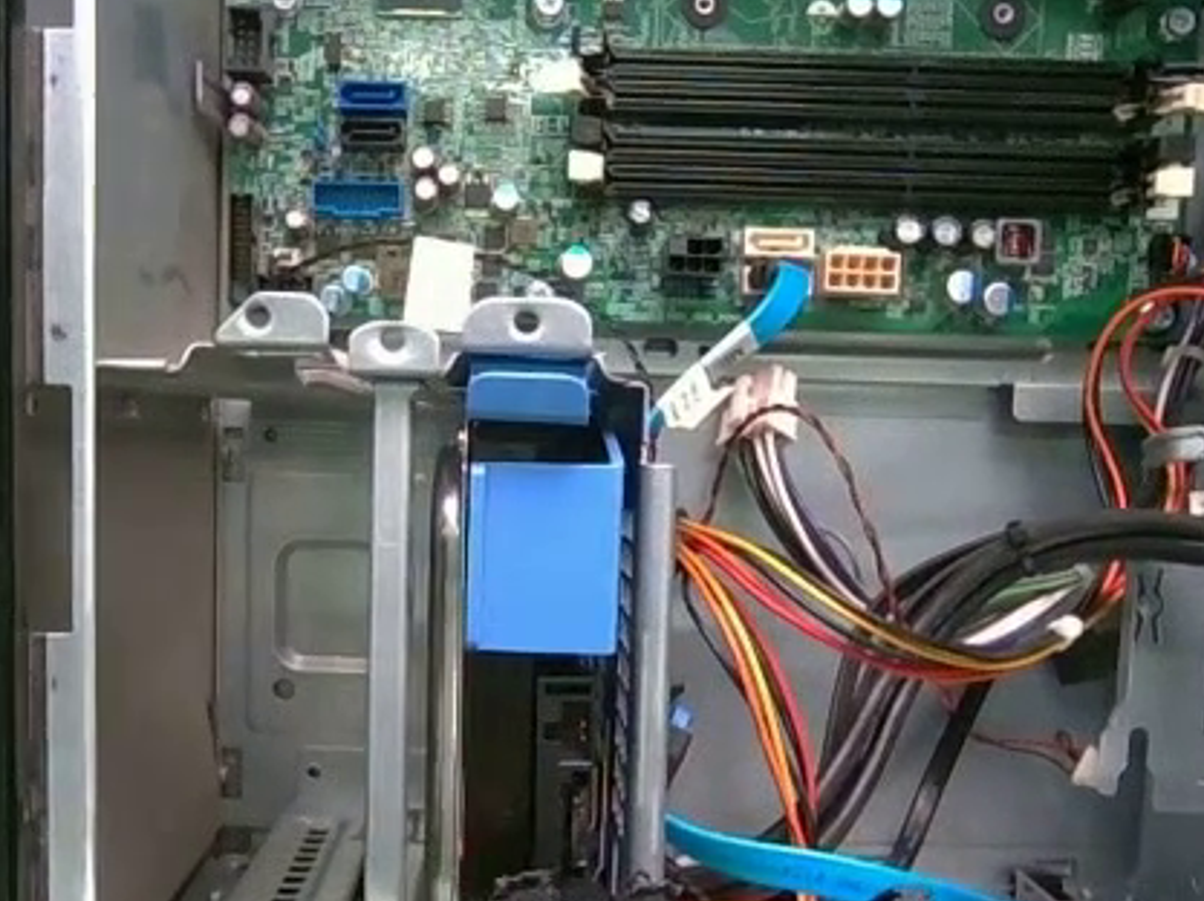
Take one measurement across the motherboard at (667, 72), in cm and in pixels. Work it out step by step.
Real size ~ 23.7 cm
Edges: (221, 66), (1199, 80)
Size in the image = sqrt((1199 - 221)**2 + (80 - 66)**2) = 978 px
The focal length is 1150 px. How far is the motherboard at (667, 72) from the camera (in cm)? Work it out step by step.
Distance from the camera = focal length * real size / size in the image = 1150 * 23.7 / 978 = 27.9 cm
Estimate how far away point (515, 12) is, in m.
0.287
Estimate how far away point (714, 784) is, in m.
0.315
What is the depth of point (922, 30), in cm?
28.5
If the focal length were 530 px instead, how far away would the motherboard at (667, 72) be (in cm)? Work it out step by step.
Distance from the camera = focal length * real size / size in the image = 530 * 23.7 / 978 = 12.8 cm
